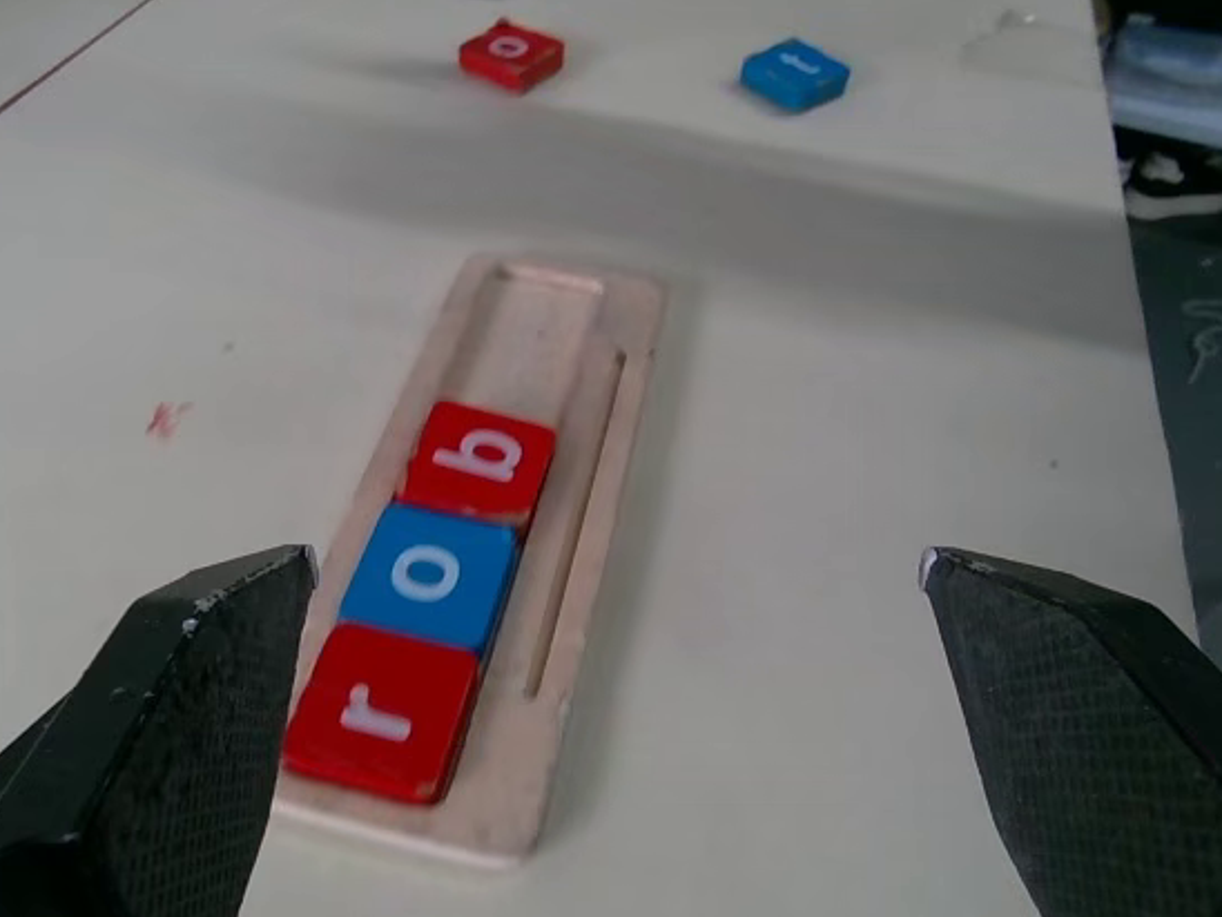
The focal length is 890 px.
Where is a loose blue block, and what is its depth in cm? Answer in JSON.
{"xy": [794, 76], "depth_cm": 31.9}
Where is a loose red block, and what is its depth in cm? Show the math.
Location: (509, 54)
Endpoints: (466, 43), (555, 72)
Size in pixels = √((555 - 466)² + (72 - 43)²) = 94 px
Actual size ≈ 3.4 cm
Depth = focal length × actual size / size in pixels = 890 × 3.4 / 94 = 32.2 cm
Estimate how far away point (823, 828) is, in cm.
16.6
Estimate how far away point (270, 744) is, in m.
0.09
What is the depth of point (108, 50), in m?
0.31
